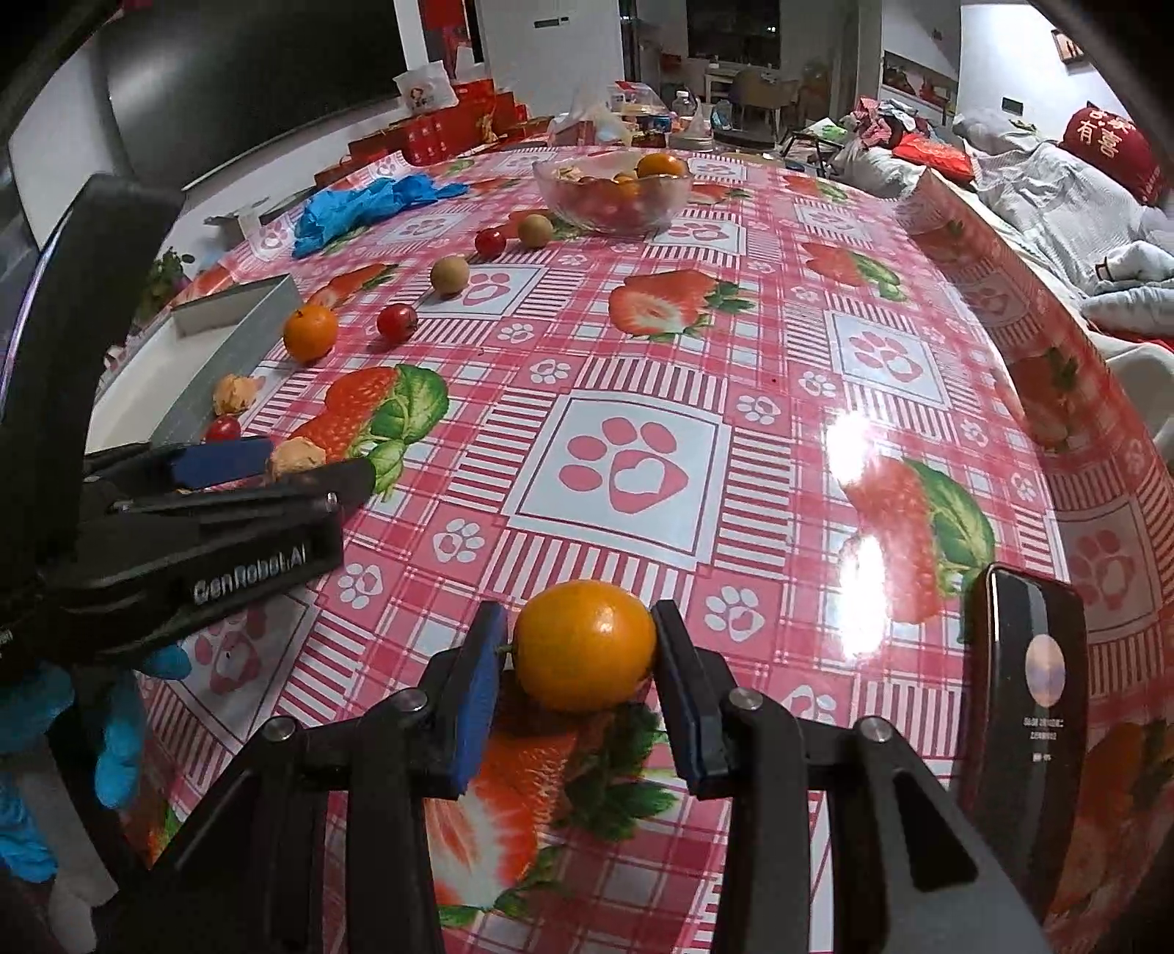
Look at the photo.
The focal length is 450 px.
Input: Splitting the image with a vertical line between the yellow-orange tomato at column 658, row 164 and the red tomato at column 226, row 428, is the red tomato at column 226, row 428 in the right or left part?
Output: left
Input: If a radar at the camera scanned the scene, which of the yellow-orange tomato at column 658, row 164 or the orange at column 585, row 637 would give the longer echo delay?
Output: the yellow-orange tomato
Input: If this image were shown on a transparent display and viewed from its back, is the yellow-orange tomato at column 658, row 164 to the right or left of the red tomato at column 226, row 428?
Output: left
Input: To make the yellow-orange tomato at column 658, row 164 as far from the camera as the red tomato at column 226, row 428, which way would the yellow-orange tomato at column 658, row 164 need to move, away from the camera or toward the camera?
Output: toward the camera
